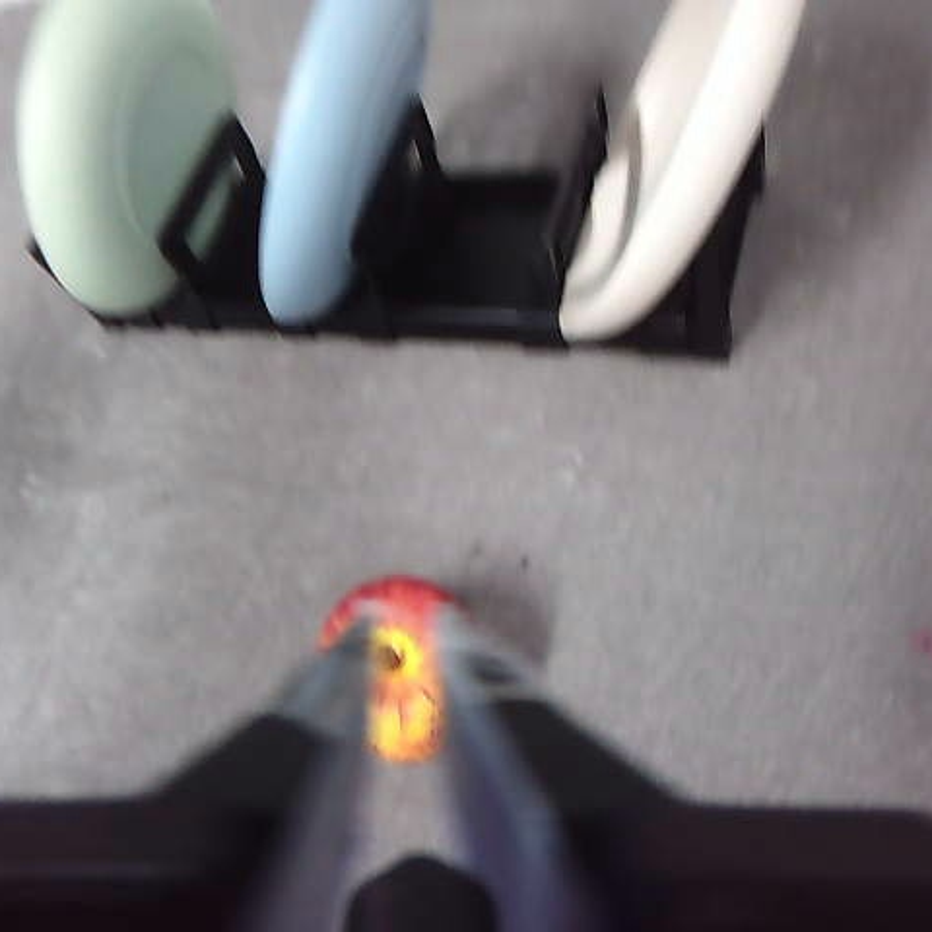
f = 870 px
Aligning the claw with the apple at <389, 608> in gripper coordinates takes 1 cm to the left and 10 cm down.
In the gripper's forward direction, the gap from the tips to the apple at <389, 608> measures 18 cm.
